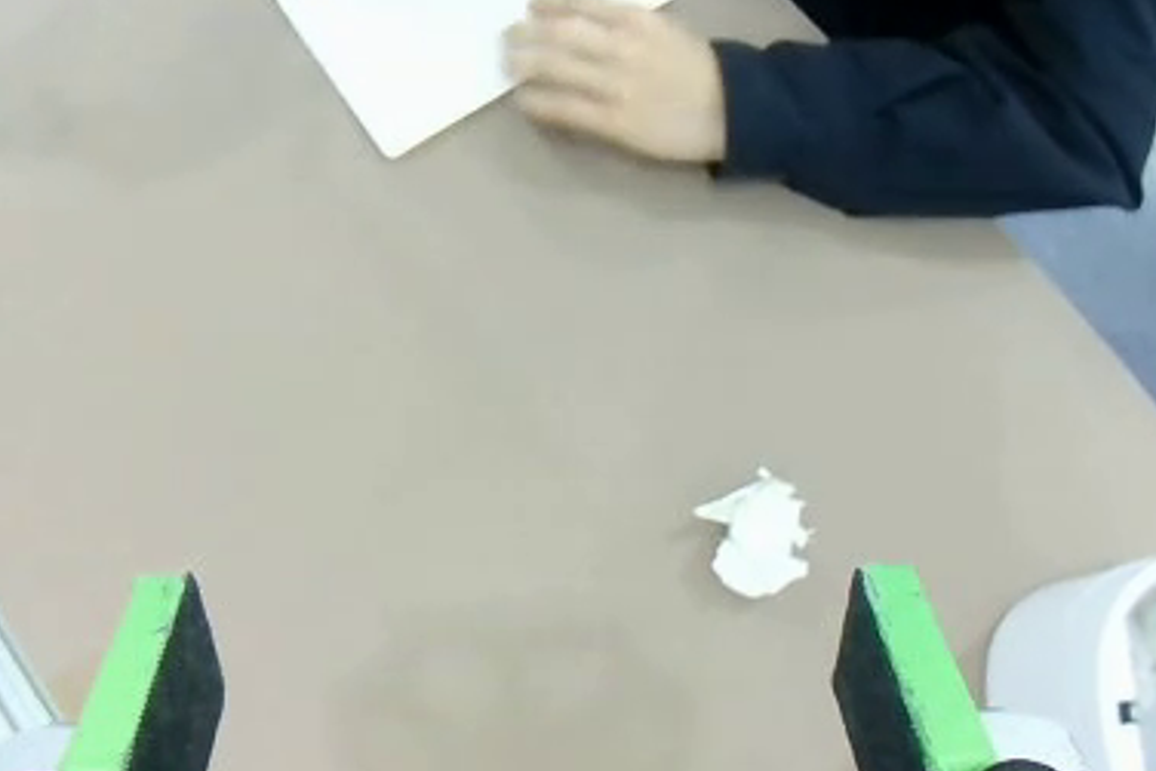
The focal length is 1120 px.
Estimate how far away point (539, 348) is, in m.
0.604
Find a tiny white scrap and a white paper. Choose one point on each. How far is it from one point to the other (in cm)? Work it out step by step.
Tiny white scrap: at (757, 566), depth ~ 57.5 cm
White paper: at (410, 23), depth ~ 65.6 cm
Difference in the image plane ~ 36.9 cm
Depth difference = 65.6 - 57.5 = 8.1 cm
Straight-line distance = sqrt(difference in the image plane**2 + depth difference**2) = sqrt(36.9**2 + 8.1**2) = 37.8 cm
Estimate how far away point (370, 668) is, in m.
0.544
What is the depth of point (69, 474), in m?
0.558
